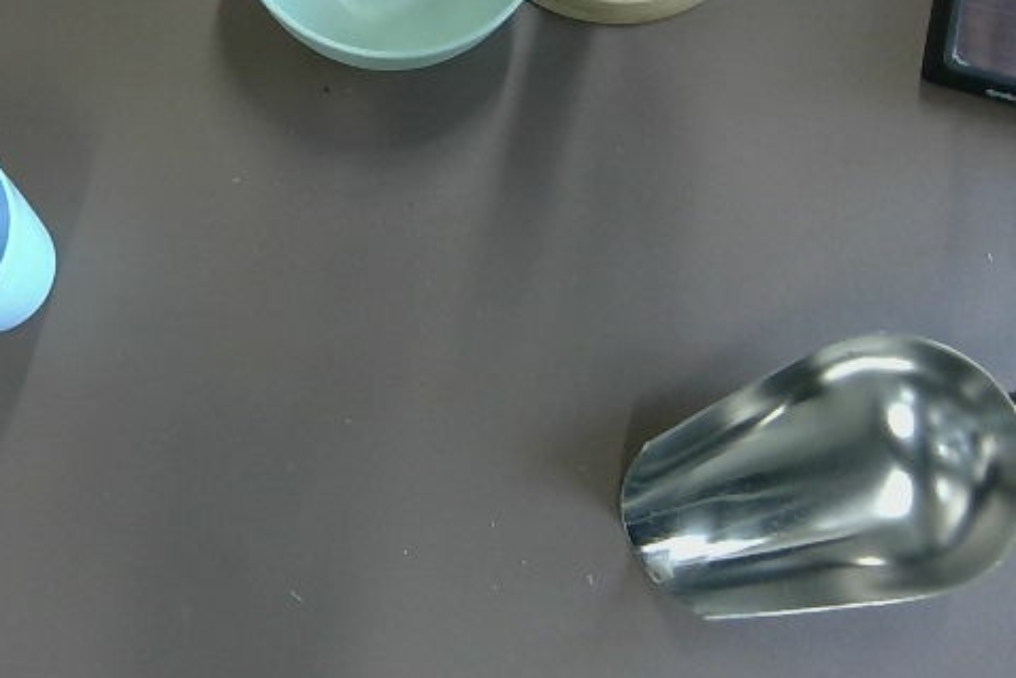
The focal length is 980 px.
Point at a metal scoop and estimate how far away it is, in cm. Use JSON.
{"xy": [829, 476], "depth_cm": 38.4}
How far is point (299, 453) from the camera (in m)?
0.410
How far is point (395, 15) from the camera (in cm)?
45.0
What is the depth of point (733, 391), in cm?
41.7
